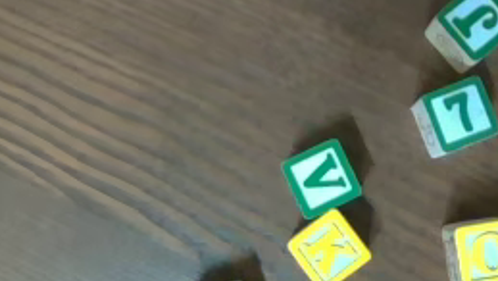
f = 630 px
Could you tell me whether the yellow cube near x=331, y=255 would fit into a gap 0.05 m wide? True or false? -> true
